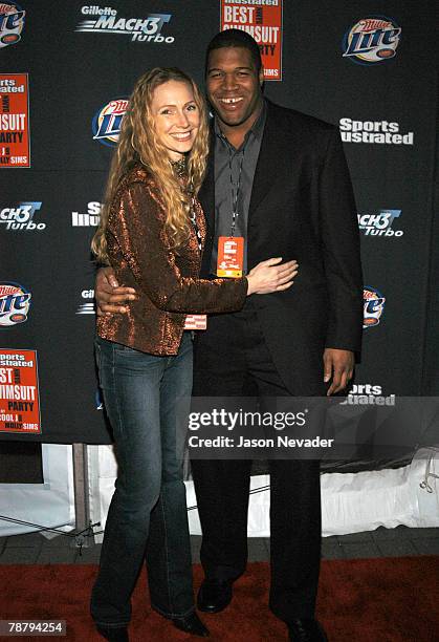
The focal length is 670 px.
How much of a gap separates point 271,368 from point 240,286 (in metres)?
0.41

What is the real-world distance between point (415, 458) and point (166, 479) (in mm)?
1558

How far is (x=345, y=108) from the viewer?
2.93 meters

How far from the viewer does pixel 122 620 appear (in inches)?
92.5

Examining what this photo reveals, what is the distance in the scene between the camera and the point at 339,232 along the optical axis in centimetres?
230

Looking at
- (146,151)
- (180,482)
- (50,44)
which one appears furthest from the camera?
(50,44)

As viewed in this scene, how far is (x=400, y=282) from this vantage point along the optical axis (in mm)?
3074

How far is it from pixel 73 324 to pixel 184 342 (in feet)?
2.99

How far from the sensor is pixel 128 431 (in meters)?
2.12

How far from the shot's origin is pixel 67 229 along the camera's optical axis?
9.68 feet

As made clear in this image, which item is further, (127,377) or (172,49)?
(172,49)

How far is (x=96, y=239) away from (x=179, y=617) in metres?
1.39

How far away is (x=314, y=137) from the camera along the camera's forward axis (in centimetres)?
231

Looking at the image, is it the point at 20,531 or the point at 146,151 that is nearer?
the point at 146,151

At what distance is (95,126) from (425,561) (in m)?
2.40

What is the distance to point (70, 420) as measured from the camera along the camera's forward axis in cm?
310

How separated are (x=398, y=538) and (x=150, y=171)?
7.22 ft

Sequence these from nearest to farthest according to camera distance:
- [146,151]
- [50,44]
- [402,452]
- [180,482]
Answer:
[146,151], [180,482], [50,44], [402,452]

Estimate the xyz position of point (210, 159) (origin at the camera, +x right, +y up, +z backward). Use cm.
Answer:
(-3, 57, -239)

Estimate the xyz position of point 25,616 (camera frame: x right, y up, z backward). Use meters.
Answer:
(-0.74, -1.12, -2.54)

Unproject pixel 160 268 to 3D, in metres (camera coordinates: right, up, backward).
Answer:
(-0.17, 0.16, -1.96)

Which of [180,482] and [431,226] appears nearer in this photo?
[180,482]

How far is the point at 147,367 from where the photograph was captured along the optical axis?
211 centimetres
